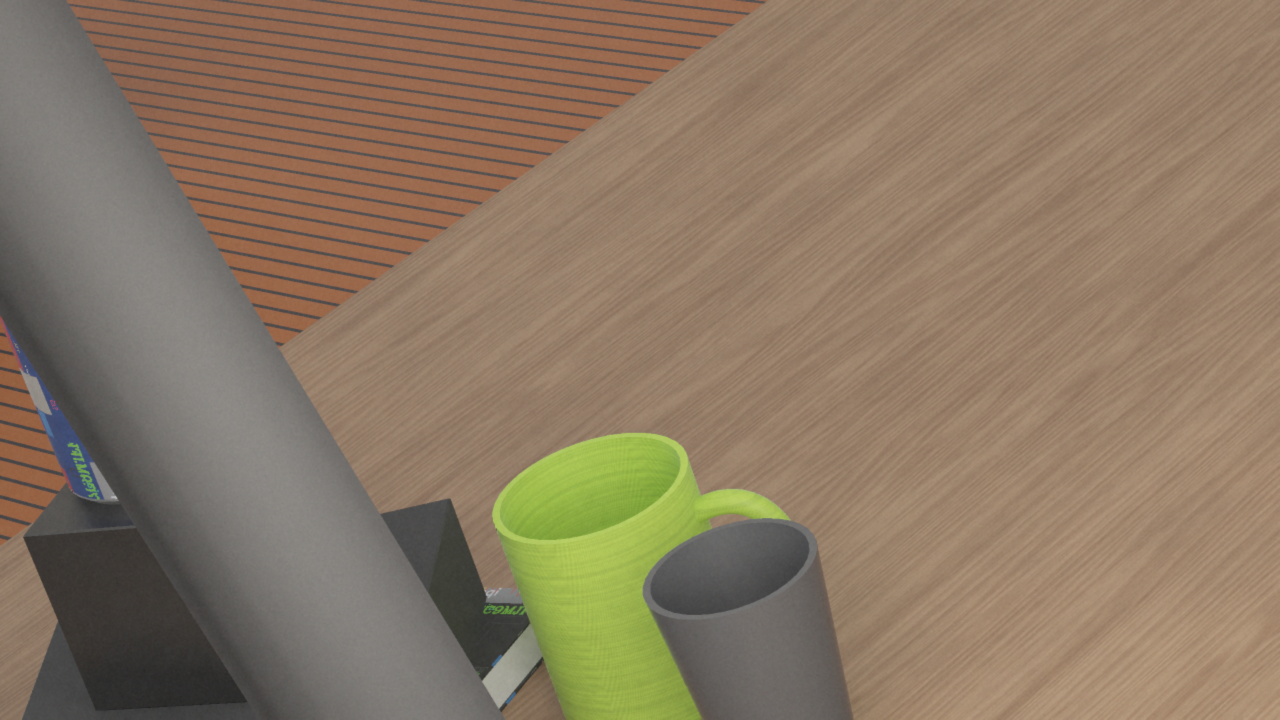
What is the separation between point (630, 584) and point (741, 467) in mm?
215

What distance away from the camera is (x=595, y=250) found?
225.4 cm

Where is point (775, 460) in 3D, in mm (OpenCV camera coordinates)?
(59, 44, 2011)

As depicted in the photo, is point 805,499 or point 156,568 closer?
point 156,568

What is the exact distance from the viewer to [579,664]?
1831 mm

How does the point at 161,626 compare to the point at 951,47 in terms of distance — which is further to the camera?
the point at 951,47

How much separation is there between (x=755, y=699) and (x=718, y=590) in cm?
6.0

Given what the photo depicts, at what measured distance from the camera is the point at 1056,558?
1.866 m

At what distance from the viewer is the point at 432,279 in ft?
7.485

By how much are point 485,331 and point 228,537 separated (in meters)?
0.772

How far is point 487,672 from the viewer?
6.181 ft

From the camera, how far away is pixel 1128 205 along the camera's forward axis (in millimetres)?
2124

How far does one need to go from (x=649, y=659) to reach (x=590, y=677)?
0.026 m

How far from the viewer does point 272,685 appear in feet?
4.842

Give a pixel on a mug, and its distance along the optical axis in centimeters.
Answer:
(601, 563), 180.3 centimeters

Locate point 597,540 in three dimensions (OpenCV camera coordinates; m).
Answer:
(-0.017, 0.070, 1.799)

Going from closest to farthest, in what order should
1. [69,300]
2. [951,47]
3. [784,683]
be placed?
[69,300], [784,683], [951,47]

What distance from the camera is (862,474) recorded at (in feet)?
6.484
